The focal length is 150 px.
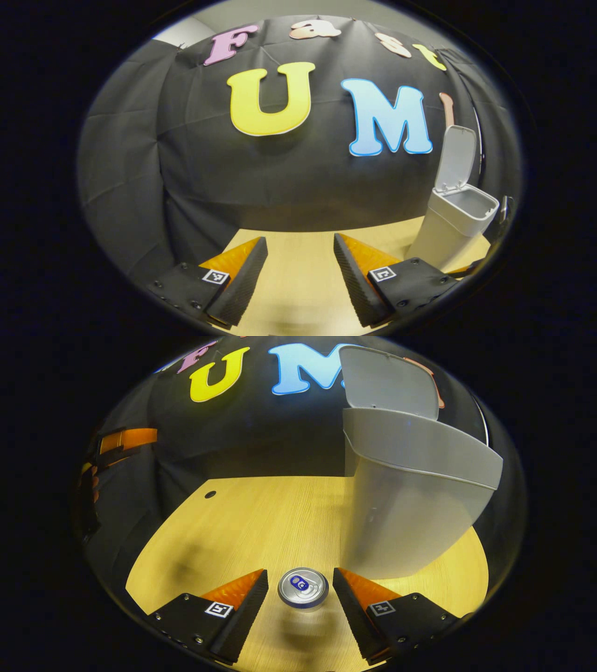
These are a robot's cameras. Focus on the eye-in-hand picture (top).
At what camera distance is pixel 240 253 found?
0.330 ft

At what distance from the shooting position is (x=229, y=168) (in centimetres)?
53.5

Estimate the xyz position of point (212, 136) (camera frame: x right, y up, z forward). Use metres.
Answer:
(-0.336, 0.160, 0.506)

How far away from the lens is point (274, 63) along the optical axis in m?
0.42

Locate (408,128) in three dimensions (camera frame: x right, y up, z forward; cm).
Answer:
(43.3, 19.7, 44.6)

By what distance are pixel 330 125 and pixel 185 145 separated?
62.4cm

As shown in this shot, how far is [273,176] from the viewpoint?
1.749 ft

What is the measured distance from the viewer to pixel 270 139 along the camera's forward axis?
1.641 feet

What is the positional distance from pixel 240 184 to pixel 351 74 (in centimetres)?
64.8

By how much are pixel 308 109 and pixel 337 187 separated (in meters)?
0.33

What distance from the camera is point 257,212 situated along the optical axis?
577 mm

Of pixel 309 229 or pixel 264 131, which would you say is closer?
pixel 264 131

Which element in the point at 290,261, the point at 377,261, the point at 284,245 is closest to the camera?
the point at 377,261

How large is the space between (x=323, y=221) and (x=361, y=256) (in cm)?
51.1

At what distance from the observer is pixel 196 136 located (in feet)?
1.67

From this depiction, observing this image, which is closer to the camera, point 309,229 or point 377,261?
point 377,261

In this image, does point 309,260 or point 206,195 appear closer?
point 309,260

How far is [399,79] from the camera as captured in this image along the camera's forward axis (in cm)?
39.9

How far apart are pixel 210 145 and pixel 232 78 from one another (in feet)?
1.06

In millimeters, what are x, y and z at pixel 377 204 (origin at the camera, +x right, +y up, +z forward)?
(321, -147, 533)

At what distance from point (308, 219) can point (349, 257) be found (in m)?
0.50

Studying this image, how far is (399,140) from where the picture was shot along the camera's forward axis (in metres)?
0.46

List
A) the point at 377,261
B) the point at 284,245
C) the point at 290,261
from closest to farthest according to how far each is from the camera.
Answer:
the point at 377,261 < the point at 290,261 < the point at 284,245
